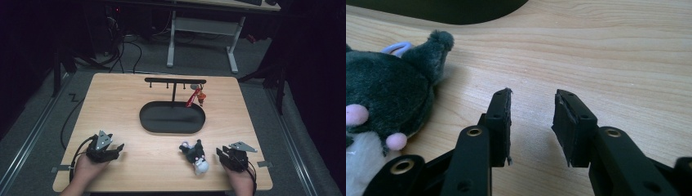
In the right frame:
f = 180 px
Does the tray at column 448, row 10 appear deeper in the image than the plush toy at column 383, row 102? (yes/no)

Yes.

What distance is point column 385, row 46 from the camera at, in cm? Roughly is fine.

Approx. 17 centimetres.

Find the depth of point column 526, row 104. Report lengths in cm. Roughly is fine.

Approx. 13 centimetres.

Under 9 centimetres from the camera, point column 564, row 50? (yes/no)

No.

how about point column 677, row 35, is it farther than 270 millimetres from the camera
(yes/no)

No.

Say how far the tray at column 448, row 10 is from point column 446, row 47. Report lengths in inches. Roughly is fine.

Approx. 3 inches.

